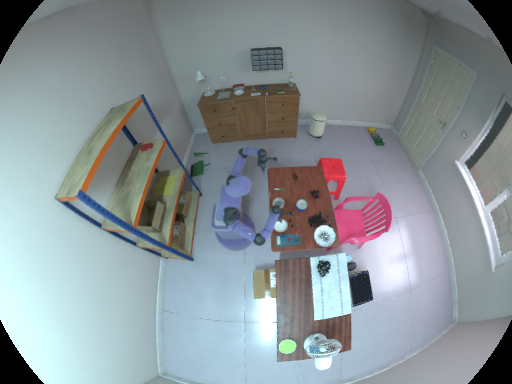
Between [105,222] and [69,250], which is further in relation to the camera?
[105,222]

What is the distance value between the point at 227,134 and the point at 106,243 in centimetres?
218.4

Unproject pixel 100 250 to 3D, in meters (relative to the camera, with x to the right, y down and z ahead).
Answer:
(-1.203, 0.452, 0.893)

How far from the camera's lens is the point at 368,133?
8.593ft

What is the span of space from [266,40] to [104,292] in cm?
314.8

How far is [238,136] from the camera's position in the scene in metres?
2.594

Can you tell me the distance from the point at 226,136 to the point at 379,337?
3.437 meters

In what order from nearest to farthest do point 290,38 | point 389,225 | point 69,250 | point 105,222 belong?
1. point 69,250
2. point 105,222
3. point 389,225
4. point 290,38

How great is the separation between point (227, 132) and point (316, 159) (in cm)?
139.7

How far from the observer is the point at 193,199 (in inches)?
82.52

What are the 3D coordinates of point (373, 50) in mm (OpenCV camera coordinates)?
(1707, -2056, 1475)

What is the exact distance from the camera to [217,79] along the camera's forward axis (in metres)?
2.107

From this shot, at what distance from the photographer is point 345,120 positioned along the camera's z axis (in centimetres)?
268.6

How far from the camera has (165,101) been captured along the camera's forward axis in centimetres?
188.9

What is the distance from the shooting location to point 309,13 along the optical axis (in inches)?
48.20

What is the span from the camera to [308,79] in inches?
82.52

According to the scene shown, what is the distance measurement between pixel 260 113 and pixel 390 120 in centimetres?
267.1

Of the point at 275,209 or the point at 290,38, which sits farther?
the point at 290,38

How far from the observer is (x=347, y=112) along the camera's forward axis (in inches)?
99.75

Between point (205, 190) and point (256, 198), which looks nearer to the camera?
point (256, 198)

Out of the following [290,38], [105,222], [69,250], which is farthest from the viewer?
[290,38]

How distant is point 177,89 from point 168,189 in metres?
1.690

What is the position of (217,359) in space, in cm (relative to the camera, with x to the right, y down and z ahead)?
(-40.2, 174.9, 116.1)
